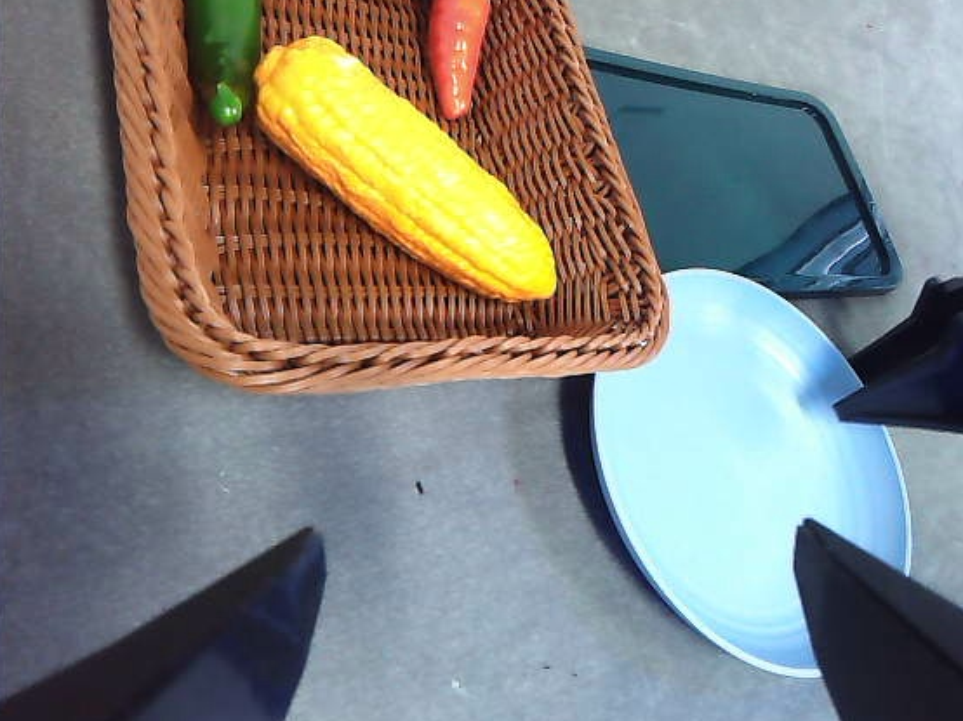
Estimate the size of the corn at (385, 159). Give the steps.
Real size ≈ 13.9 cm
Opposite edges: (267, 56), (543, 298)
Apparent size = √((543 − 267)² + (298 − 56)²) = 367 px
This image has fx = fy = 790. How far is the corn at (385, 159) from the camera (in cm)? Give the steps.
Depth = focal length × real size ÷ apparent size = 790 × 13.9 ÷ 367 = 29.9 cm
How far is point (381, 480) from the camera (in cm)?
30.3
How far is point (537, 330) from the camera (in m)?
0.357
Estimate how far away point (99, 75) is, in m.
0.314
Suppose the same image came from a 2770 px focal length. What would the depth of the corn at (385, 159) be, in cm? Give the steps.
Depth = focal length × real size ÷ apparent size = 2770 × 13.9 ÷ 367 = 104.9 cm
